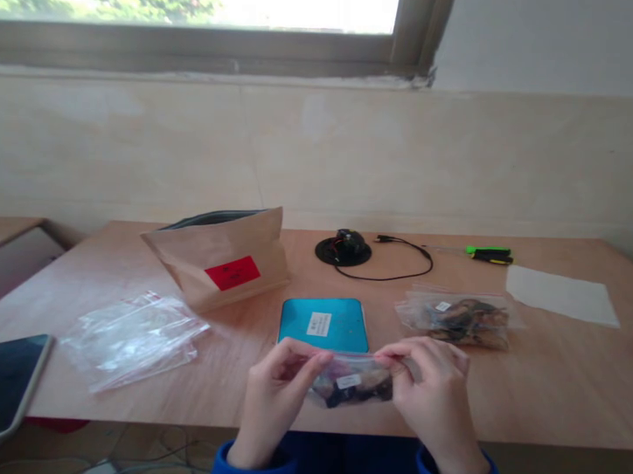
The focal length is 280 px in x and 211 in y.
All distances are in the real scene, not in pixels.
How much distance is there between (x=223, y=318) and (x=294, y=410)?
274mm

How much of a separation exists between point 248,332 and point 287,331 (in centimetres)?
7.3

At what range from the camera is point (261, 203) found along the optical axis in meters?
0.650

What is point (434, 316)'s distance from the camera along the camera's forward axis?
1.286ft

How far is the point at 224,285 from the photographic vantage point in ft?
1.378

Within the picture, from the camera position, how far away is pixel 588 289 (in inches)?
19.92

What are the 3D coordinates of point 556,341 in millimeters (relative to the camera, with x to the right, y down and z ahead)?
(380, 219, 405)

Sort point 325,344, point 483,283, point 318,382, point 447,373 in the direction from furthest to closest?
point 483,283, point 325,344, point 318,382, point 447,373

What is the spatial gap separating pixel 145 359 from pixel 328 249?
400 mm

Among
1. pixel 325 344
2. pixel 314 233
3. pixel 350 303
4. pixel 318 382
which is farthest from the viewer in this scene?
pixel 314 233

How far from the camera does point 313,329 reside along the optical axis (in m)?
0.399

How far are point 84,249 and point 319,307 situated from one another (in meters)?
0.538

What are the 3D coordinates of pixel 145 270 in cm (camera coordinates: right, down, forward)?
(-33.2, 8.8, 55.5)

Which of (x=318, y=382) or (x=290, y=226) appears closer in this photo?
(x=318, y=382)

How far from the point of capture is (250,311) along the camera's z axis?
1.546ft

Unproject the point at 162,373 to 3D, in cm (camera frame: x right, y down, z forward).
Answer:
(-20.9, 24.8, 36.7)

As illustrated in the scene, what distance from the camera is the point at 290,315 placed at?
1.401 ft

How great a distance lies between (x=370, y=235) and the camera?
2.180ft

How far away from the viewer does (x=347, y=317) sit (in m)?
0.420

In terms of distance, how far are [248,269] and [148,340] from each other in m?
0.199

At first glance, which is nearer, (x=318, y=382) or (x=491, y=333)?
(x=318, y=382)

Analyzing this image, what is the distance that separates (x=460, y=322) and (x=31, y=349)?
61.1 centimetres

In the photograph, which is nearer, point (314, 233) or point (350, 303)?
point (350, 303)
